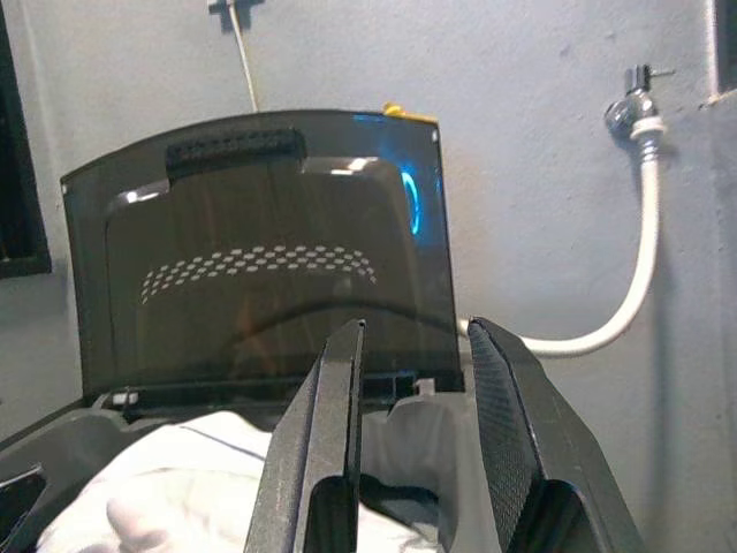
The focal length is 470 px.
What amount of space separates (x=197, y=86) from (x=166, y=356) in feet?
1.349

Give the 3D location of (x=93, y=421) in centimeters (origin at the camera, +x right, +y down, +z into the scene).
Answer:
(-30.3, 16.5, 51.2)

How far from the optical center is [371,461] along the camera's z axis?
1.518 feet

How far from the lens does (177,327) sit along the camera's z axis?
544 mm

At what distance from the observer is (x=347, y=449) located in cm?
7.2

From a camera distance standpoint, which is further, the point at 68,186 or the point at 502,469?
the point at 68,186

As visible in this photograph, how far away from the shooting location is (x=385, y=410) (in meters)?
0.467

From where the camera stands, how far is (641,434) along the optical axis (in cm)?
63.1

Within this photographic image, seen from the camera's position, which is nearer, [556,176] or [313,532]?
[313,532]

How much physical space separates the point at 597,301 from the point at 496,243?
0.154m

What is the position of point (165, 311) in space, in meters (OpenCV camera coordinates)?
(-0.238, 0.047, 0.545)

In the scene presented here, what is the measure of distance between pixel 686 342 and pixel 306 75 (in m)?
0.638

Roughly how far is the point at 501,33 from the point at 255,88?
356 millimetres

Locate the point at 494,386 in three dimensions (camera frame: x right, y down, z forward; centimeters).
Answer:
(2.5, 2.2, 9.0)

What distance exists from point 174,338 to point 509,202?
0.464 m

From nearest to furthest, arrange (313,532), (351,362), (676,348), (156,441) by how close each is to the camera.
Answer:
(313,532) → (351,362) → (156,441) → (676,348)

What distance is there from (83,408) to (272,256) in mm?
283

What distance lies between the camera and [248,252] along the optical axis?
52.0 centimetres

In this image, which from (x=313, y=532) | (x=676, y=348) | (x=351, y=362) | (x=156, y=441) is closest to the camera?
(x=313, y=532)

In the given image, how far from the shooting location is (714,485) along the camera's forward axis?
0.622 m

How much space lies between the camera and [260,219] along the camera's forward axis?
0.509 m

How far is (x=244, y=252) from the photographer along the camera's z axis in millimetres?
521

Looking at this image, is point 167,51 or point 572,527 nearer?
point 572,527
